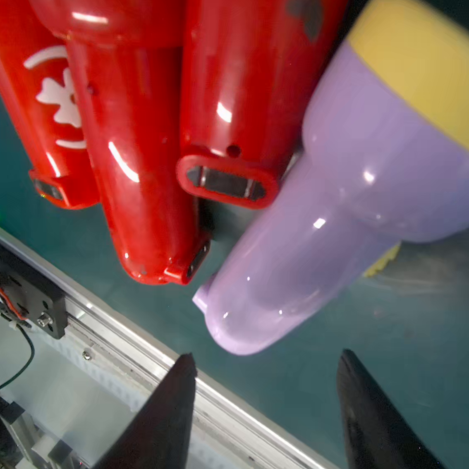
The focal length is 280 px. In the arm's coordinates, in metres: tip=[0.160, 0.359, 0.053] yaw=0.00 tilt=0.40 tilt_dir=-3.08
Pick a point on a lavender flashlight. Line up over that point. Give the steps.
Lavender flashlight: pixel (356, 203)
Where the gripper would land: (283, 347)
Gap right in the picture ≈ 0.017 m
Gap up in the picture ≈ 0.063 m
Picture right, in the arm's axes = (cos(yaw), sin(yaw)) = (cos(0.00), sin(0.00)) = (1.000, 0.000)
Picture up, in the arm's axes = (-sin(yaw), cos(yaw)) = (0.000, 1.000)
Move = gap right × picture right + gap up × picture up = 0.017 × (1.000, 0.000) + 0.063 × (0.000, 1.000) = (0.017, 0.063) m
New position = tip + move = (0.160, 0.359) + (0.017, 0.063) = (0.177, 0.422) m
Distance to move = √(0.017² + 0.063²) = 0.065 m
Lined up already (within 0.02 m)? 0.065 ≥ 0.02, so no
